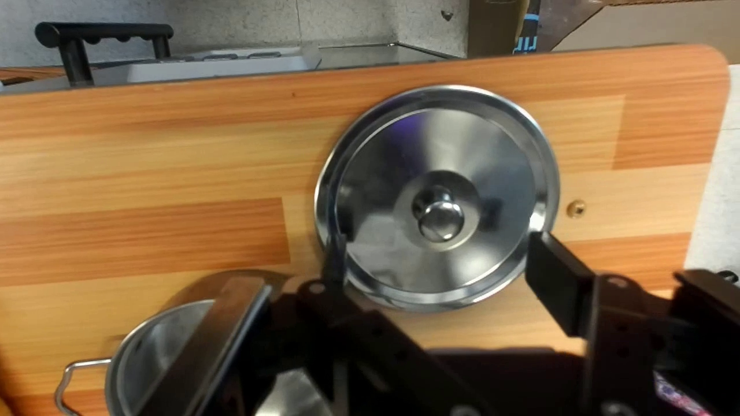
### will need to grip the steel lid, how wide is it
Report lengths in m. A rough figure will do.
0.10 m

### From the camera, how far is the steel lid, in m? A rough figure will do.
0.16 m

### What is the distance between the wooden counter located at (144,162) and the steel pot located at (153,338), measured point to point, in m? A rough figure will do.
0.07 m

